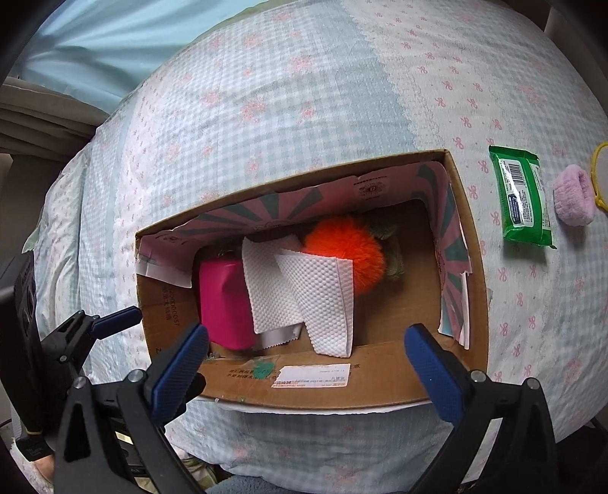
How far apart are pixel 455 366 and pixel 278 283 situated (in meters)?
0.207

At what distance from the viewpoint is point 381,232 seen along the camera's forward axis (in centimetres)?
18.6

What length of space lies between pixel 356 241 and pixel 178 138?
0.379 meters

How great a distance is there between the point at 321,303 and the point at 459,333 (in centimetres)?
12.2

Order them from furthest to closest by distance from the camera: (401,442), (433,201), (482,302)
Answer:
(401,442)
(433,201)
(482,302)

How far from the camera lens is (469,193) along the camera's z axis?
0.202m

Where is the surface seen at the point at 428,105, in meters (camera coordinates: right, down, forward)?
(0.152, -0.191, 0.210)

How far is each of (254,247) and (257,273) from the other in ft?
0.093

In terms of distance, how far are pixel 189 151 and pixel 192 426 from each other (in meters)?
0.496

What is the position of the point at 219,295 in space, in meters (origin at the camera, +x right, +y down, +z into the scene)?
(-0.091, 0.038, 0.237)

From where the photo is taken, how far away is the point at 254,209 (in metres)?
0.201

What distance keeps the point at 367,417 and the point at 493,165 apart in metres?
0.330

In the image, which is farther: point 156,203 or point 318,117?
point 156,203

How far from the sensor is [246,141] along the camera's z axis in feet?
0.948

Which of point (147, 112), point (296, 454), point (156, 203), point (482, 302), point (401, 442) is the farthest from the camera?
point (147, 112)

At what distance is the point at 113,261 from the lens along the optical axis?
40.8 cm

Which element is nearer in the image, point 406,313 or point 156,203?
point 406,313

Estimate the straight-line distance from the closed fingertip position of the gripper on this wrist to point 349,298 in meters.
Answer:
0.073

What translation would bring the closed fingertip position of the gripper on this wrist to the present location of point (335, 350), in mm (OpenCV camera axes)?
(27, 46, 74)

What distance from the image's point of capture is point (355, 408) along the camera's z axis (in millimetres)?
136

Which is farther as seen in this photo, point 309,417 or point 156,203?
point 156,203

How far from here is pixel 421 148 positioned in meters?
0.219

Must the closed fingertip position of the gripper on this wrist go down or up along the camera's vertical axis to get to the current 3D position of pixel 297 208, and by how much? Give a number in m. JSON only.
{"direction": "up", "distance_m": 0.082}

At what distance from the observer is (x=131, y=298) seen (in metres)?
0.376

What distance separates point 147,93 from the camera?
409 millimetres

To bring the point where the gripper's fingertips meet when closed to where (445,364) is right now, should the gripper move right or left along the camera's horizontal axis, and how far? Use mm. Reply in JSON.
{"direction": "right", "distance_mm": 54}

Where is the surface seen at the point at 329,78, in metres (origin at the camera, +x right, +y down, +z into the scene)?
(0.034, -0.250, 0.249)
